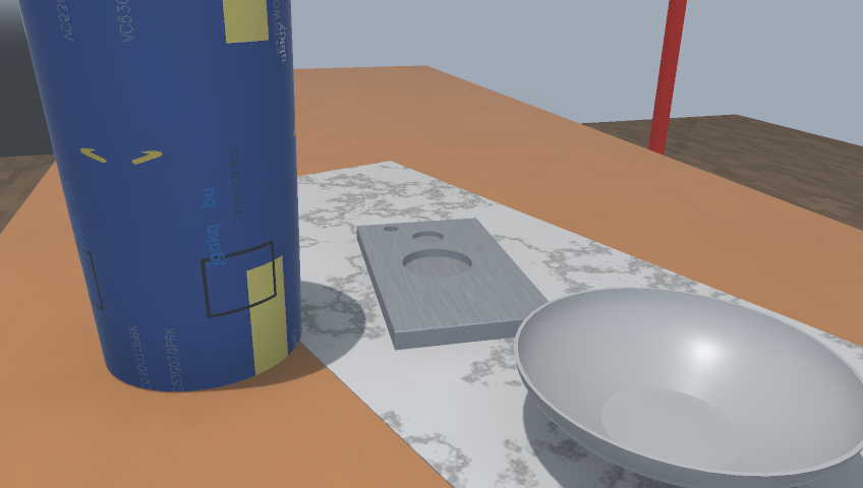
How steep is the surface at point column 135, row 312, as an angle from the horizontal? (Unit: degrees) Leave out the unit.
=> 88
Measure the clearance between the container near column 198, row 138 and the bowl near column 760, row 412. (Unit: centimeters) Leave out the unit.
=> 11
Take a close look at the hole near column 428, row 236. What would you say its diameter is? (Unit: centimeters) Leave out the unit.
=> 2
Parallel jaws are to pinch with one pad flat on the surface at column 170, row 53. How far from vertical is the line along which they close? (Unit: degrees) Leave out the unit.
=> 89
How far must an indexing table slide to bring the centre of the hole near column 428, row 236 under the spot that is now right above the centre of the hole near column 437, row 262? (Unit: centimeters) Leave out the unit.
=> 4
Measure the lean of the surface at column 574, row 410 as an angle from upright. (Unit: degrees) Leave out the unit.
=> 60
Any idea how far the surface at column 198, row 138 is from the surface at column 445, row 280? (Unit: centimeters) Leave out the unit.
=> 17
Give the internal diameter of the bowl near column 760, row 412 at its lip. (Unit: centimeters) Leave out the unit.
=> 12
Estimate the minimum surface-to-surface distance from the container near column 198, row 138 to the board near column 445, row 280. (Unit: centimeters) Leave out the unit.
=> 4
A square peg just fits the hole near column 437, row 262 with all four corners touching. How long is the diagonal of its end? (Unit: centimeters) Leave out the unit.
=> 4
